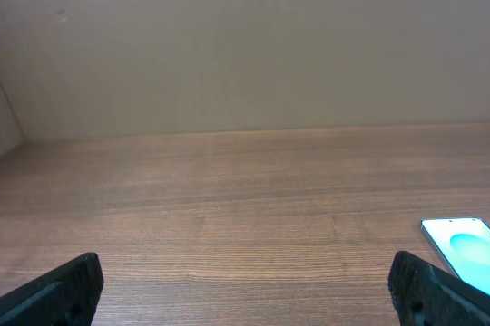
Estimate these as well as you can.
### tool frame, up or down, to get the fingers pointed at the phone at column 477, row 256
Down

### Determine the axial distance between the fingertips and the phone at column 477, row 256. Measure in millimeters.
158 mm

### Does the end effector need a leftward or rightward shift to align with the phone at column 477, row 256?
Right

